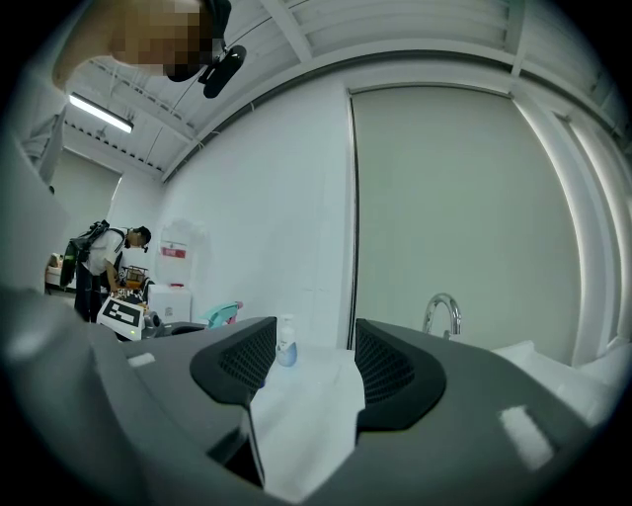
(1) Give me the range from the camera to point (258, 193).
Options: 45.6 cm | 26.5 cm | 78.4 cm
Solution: 78.4 cm
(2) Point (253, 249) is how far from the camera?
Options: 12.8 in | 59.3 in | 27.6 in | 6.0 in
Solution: 27.6 in
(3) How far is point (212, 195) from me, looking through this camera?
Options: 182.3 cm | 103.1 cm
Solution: 103.1 cm
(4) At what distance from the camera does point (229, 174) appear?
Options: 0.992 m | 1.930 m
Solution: 0.992 m
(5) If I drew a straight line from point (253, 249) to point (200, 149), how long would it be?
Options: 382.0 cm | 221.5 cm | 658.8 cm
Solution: 221.5 cm
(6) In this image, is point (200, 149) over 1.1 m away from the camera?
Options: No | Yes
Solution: Yes
